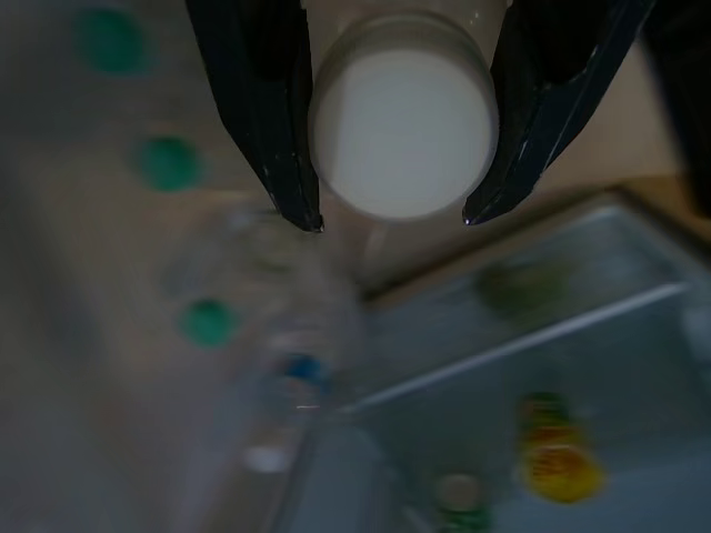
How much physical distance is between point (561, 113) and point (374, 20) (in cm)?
3.7

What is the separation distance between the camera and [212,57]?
0.063 meters

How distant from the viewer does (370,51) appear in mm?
73

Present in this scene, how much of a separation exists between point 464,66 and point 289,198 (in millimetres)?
40

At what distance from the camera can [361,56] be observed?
0.239 feet

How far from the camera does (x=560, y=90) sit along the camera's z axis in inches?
2.58

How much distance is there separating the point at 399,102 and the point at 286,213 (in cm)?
3.4

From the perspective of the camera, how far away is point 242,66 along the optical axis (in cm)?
6.4

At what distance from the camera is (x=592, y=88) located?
0.066 metres

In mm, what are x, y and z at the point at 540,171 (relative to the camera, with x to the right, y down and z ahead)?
(35, -19, 82)

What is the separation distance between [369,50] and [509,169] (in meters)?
0.033

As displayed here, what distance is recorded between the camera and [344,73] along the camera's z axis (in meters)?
0.074

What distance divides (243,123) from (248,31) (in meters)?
0.014

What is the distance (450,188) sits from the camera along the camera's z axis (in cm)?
8.4

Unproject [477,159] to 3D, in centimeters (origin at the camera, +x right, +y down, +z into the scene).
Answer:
(2.2, -2.1, 8.0)

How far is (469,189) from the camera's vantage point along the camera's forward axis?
0.276 ft

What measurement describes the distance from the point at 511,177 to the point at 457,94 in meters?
0.020

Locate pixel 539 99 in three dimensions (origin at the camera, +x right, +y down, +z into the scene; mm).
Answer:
(28, -27, 67)
